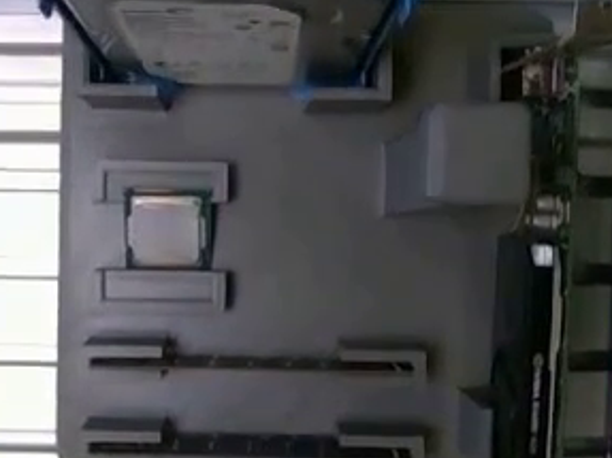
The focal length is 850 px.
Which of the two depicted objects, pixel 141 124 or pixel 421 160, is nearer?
pixel 421 160

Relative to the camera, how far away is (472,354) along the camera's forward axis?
1.232ft

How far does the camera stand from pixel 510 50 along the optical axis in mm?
339

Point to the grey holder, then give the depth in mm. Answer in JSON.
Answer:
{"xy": [299, 263], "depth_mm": 371}

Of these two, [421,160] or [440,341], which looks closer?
[421,160]

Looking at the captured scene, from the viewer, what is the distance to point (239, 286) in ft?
1.210

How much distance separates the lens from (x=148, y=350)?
0.344 meters

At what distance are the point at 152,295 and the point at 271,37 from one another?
5.15 inches

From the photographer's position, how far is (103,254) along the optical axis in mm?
363

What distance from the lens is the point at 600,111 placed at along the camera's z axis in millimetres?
387

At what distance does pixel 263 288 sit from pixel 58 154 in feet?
0.358

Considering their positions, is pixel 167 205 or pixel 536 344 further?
pixel 167 205

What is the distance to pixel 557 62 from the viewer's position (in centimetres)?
29.9

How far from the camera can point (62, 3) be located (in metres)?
0.254

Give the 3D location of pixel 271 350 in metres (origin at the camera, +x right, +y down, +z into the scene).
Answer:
(-0.015, 0.053, 0.369)

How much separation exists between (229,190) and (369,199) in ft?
0.202

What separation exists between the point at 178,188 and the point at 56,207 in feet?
0.190

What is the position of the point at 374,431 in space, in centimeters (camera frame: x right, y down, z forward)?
(2.9, 8.7, 36.4)

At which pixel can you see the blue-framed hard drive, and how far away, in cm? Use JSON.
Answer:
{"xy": [214, 28], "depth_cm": 27.6}
